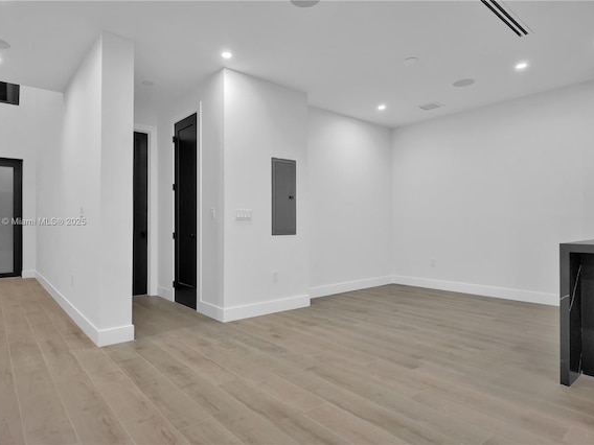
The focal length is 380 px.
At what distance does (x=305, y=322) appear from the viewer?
4.11 metres

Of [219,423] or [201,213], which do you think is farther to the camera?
[201,213]

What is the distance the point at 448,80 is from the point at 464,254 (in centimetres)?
269

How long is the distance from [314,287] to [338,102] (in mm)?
2738

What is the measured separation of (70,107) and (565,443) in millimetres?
5372

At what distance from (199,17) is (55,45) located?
5.12 feet

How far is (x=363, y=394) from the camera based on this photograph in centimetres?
233

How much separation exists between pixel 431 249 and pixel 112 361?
5.15m

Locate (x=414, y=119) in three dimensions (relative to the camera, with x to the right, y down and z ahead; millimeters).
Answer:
(1981, -1738, 6429)

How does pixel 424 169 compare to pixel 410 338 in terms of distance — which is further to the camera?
pixel 424 169

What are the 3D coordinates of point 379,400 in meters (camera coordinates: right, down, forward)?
(0.49, 1.06, 2.25)

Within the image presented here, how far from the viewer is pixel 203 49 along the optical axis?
3.75 meters

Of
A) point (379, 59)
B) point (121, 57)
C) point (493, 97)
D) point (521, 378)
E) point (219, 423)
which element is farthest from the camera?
point (493, 97)

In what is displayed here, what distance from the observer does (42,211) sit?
21.3 ft

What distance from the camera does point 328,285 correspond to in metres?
5.79

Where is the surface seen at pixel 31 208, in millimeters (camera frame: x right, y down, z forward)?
(-5455, -291, 7615)

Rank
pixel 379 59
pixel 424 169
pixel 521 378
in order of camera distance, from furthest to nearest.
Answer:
1. pixel 424 169
2. pixel 379 59
3. pixel 521 378

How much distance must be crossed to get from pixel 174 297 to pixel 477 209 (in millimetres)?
4684

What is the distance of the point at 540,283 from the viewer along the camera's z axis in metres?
5.17

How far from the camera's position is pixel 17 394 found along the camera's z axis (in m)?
2.29

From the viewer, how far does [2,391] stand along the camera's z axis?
2.33m

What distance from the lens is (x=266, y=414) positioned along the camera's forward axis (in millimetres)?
2076

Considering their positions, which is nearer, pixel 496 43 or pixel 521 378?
pixel 521 378
